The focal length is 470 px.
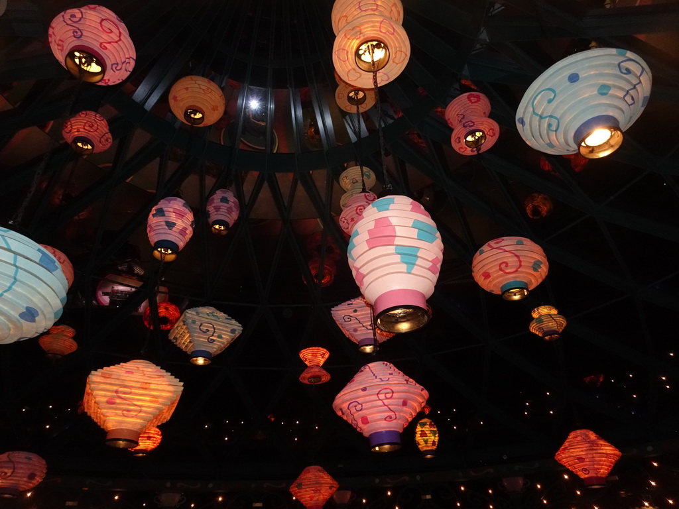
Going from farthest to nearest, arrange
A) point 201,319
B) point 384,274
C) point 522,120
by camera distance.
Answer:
point 201,319
point 522,120
point 384,274

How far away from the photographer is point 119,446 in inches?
211

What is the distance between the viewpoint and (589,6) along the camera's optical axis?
20.7 ft

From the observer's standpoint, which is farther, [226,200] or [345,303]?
[226,200]

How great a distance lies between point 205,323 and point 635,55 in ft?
22.2

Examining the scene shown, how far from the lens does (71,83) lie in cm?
872

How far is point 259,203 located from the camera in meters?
12.2

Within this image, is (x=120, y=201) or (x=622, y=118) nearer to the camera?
(x=622, y=118)

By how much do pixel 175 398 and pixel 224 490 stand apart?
34.7 ft

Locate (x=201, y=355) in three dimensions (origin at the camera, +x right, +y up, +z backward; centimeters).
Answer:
(-232, -171, -786)

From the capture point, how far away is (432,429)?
1210 cm

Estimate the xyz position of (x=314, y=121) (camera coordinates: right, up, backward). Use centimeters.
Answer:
(-56, 300, -1051)

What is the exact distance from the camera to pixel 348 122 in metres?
9.91

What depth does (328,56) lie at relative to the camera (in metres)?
8.85

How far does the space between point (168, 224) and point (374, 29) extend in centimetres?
458

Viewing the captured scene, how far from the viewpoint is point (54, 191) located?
10.3 m

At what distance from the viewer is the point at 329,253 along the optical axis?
1305 centimetres

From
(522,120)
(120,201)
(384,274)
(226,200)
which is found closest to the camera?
(384,274)

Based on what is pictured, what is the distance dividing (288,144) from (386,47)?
23.0 ft

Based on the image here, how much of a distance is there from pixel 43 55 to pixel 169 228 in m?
3.19

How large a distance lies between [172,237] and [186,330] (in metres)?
1.63

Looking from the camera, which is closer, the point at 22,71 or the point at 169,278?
the point at 22,71

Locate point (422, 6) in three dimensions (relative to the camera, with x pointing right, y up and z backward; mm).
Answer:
(1169, 3480, -6539)
